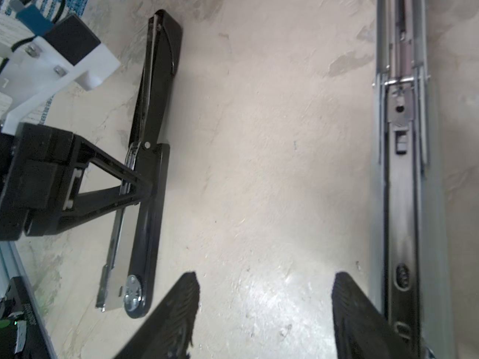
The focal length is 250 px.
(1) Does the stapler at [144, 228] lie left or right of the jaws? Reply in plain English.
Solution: Left!
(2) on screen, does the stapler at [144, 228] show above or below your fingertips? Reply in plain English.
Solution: In the image, the stapler at [144, 228] is above the fingertips.
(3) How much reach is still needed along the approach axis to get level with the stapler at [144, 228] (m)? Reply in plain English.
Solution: Something like 0.121 m.
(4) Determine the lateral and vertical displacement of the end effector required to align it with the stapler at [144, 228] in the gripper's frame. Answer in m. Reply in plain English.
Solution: You'd move 0.113 m to the left and 0.085 m down.
